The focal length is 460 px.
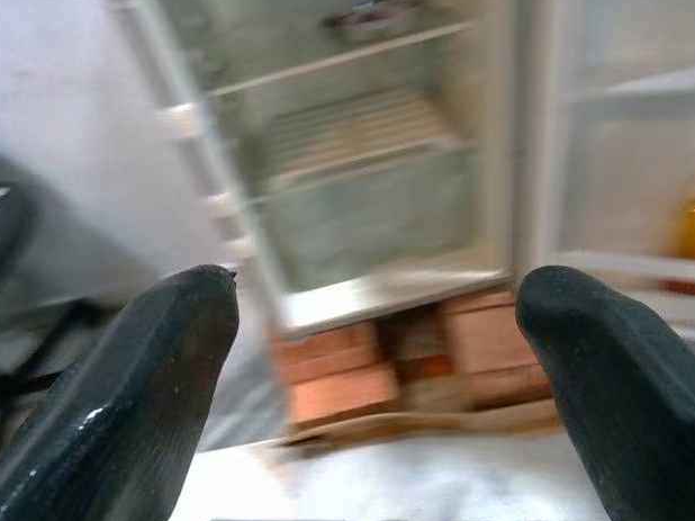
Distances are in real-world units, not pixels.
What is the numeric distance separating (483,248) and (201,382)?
2.723ft

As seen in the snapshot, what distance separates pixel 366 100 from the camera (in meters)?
0.888

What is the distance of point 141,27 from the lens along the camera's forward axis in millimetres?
496

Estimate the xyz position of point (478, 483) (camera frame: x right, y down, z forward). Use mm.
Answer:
(229, 391, 785)

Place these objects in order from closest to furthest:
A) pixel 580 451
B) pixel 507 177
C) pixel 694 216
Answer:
pixel 580 451 → pixel 694 216 → pixel 507 177

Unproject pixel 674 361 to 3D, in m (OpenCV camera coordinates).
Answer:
(0.046, 0.014, 0.062)

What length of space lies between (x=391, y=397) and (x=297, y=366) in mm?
196

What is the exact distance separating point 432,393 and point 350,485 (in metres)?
0.241

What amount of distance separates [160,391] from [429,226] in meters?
0.811

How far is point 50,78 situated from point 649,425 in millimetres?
1141

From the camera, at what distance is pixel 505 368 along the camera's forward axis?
79.9cm

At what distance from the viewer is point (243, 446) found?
3.033 feet

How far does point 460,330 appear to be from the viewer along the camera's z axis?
0.817 m

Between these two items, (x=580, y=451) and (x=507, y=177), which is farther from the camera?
(x=507, y=177)

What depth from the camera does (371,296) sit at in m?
0.847

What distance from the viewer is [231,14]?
2.683 feet

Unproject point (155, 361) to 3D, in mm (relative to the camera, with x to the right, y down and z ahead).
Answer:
(-27, 14, 64)

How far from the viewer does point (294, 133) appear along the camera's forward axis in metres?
0.851

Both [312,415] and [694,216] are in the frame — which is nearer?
[694,216]

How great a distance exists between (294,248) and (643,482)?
777 mm

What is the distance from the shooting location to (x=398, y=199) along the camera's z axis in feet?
2.654

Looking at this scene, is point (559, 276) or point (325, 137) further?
point (325, 137)

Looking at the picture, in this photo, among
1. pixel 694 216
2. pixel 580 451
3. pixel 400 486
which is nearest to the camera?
pixel 580 451
